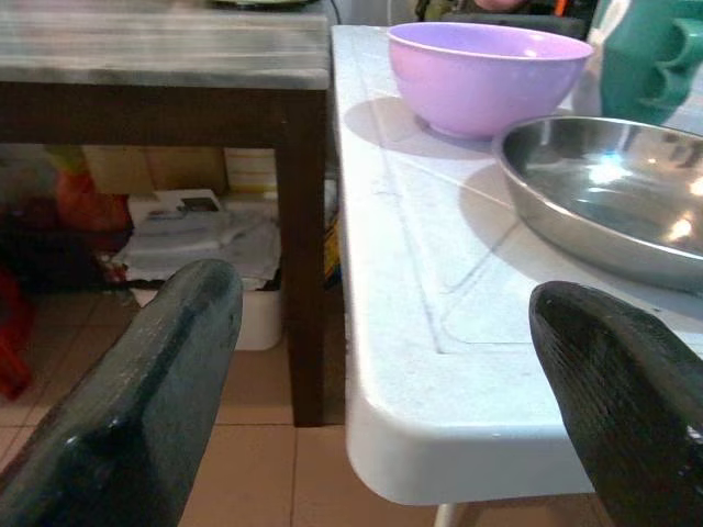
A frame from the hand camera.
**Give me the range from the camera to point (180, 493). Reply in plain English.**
Point (180, 493) sits about 7.2 centimeters away.

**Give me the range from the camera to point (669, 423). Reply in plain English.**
Point (669, 423) sits about 6.1 centimeters away.

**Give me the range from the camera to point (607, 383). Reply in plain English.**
Point (607, 383) sits about 7.4 centimeters away.

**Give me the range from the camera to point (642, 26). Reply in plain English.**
Point (642, 26) sits about 30.4 centimeters away.

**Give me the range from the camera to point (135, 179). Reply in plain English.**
Point (135, 179) sits about 101.6 centimeters away.

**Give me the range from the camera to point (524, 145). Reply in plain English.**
Point (524, 145) sits about 26.0 centimeters away.

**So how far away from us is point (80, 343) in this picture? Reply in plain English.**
The camera is 106.0 centimeters from point (80, 343).

